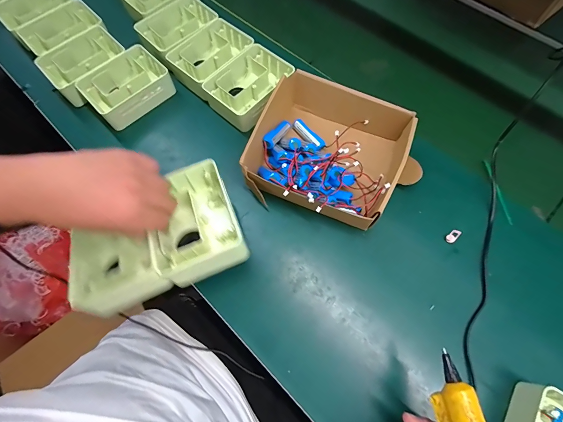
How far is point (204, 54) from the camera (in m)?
0.56
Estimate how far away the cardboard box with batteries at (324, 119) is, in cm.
46.6
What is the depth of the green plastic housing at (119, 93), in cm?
55.8
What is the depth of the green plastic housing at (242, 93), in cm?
54.6
